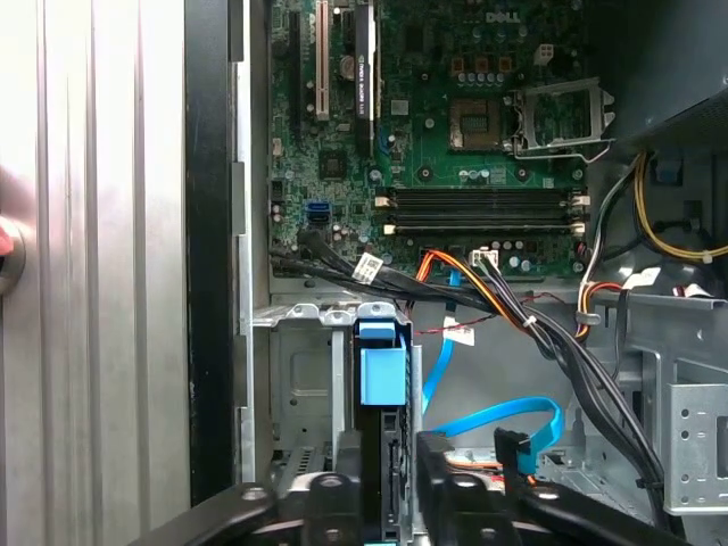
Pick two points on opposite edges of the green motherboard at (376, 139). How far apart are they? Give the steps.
Physical span ≈ 22.1 cm
Endpoints: (272, 139), (568, 139)
Span in pixels = 568 - 272 = 296 px
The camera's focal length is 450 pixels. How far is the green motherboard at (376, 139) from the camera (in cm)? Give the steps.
Distance = focal length * physical span / span in pixels = 450 * 22.1 / 296 = 33.6 cm
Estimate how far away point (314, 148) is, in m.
0.348
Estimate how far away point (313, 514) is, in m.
0.098
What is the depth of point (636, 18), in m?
0.293
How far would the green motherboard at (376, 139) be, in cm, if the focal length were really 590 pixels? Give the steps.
Distance = focal length * physical span / span in pixels = 590 * 22.1 / 296 = 44.1 cm
